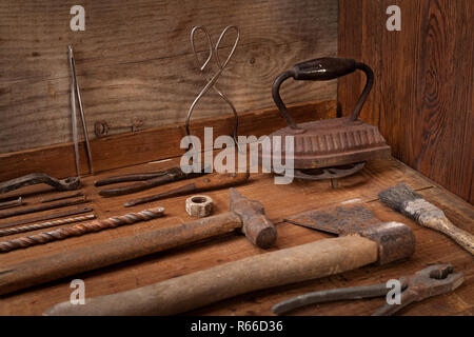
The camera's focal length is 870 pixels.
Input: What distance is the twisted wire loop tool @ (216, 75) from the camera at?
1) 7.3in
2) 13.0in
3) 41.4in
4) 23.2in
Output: 3
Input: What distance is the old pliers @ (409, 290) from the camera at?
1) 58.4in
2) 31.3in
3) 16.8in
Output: 2
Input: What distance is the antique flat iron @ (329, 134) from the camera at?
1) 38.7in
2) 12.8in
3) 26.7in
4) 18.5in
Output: 1
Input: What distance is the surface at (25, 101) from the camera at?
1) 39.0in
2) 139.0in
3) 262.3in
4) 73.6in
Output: 1
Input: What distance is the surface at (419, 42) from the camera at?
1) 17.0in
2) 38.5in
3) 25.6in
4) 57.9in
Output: 2
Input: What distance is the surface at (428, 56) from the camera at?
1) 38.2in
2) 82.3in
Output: 1
